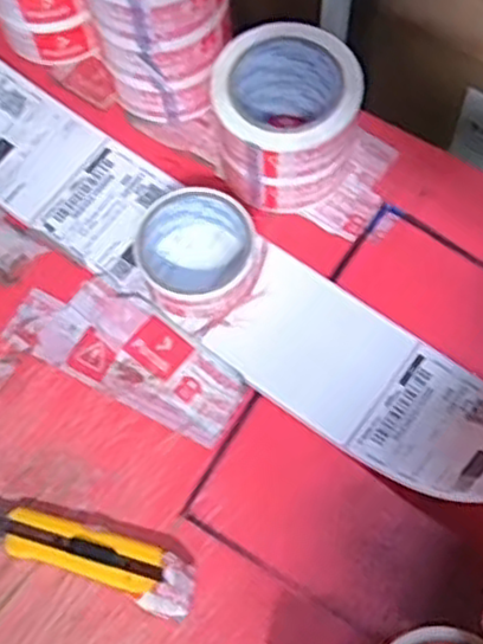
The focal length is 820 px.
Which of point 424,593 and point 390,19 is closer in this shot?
point 424,593

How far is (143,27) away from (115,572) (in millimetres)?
374

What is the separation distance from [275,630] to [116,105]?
432mm

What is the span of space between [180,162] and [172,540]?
0.300 metres

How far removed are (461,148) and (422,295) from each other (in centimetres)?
71.7

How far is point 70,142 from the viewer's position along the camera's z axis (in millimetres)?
685

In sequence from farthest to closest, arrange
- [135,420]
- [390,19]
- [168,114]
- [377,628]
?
[390,19]
[168,114]
[135,420]
[377,628]

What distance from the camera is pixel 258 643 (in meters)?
0.542

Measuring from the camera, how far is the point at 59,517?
56.8 cm

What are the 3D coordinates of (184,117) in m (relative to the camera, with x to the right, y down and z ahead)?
(-0.048, -0.171, 0.683)

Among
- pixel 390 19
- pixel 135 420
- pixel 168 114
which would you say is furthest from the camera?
pixel 390 19

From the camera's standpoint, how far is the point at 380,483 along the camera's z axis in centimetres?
56.9

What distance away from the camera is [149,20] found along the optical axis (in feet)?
1.861

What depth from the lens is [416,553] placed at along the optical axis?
0.555 m

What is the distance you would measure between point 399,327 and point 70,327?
0.249 metres

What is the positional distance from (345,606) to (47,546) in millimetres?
202

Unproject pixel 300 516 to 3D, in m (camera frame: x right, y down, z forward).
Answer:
(0.040, 0.134, 0.569)

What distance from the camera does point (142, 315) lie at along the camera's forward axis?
625mm

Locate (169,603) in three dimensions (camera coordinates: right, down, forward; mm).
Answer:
(-46, 182, 536)

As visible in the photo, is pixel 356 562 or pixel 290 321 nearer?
pixel 356 562

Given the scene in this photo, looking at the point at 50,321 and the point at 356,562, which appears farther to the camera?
the point at 50,321

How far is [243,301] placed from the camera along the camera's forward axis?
623 millimetres

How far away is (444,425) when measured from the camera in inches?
22.83
